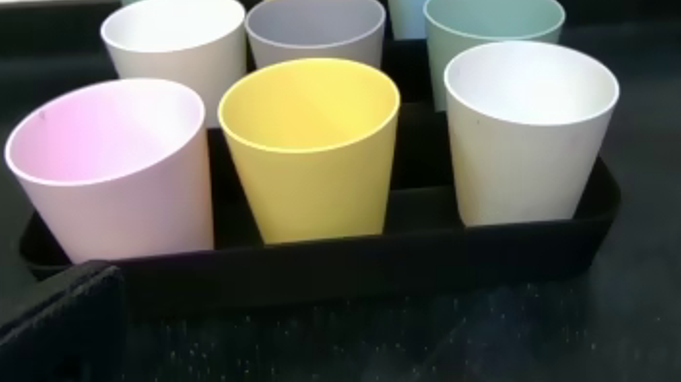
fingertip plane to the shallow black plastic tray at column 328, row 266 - 137 millimeters
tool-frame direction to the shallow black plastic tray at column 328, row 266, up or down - down
